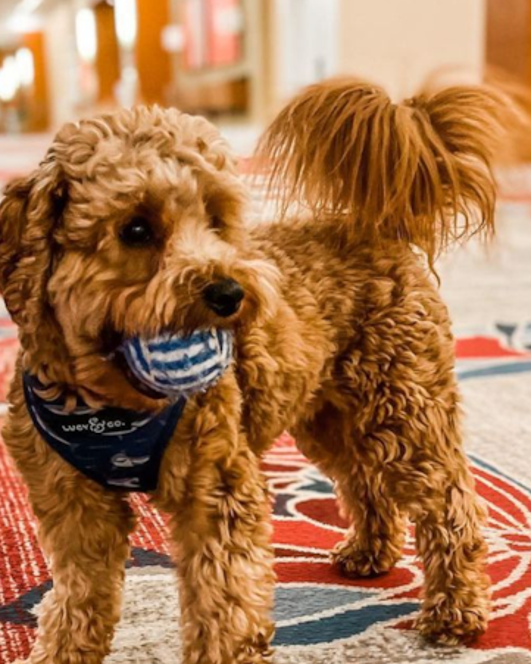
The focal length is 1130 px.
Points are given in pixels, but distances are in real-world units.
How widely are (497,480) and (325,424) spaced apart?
0.55m

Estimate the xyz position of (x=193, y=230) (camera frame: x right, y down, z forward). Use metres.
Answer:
(-0.07, -0.10, 1.09)

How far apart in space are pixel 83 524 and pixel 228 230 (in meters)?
0.35

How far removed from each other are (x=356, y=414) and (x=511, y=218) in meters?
4.88

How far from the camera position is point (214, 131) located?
1.16 m

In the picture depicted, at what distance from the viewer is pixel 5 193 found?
1097 millimetres

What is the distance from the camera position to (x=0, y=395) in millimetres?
2490

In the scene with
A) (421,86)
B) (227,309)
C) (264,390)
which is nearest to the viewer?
(227,309)

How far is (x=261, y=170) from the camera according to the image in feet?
4.70

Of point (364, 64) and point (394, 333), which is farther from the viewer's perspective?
point (364, 64)

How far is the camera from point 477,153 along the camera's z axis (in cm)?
145

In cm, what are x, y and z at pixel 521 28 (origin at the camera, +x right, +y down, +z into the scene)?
(206, -244, 957)

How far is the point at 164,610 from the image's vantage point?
1.45 m

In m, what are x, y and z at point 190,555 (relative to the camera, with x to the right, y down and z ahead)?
(-0.08, 0.23, 1.16)

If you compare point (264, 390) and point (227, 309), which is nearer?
point (227, 309)

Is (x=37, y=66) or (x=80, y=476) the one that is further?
(x=37, y=66)

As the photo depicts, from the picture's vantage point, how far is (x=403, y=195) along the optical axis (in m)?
1.41

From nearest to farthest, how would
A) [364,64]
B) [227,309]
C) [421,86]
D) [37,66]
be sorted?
[227,309] → [421,86] → [364,64] → [37,66]

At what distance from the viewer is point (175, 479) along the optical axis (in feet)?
3.72

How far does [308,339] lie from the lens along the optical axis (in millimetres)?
1304

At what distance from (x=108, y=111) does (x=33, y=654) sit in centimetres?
60

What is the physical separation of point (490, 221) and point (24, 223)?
666 mm

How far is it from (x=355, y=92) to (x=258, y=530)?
0.56 m
